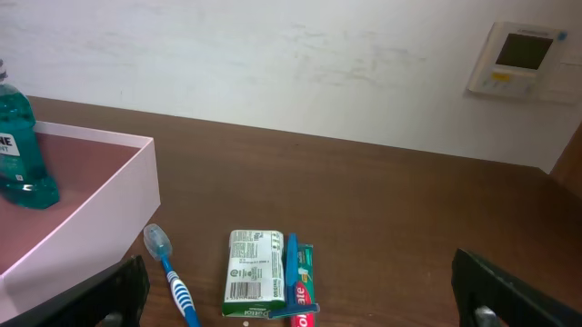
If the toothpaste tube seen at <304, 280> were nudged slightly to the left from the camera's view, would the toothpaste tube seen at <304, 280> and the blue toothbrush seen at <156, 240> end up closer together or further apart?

closer together

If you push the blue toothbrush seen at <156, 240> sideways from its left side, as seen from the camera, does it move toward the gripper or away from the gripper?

toward the gripper

